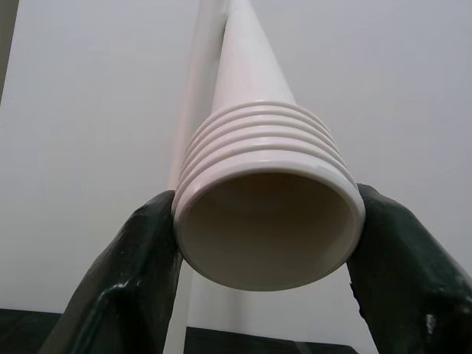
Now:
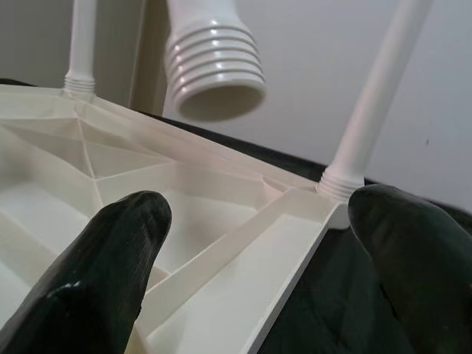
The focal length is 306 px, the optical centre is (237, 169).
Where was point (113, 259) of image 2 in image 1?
on the gripper
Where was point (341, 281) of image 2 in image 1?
out of view
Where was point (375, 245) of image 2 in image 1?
on the gripper
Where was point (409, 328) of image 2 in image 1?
on the gripper
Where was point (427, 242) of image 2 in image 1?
on the gripper
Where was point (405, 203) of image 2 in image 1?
on the gripper
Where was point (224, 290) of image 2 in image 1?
out of view
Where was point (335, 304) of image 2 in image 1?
out of view
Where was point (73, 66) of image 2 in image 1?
out of view
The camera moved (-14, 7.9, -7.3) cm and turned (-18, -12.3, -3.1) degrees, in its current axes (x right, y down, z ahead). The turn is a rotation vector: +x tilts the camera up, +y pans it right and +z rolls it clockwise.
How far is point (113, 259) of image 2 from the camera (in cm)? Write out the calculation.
In image 1: it moves with the camera, so can't triangulate
Depth ≈ 6.4 cm
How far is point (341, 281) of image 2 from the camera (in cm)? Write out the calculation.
In image 1: out of view, so can't triangulate
Depth ≈ 26.0 cm
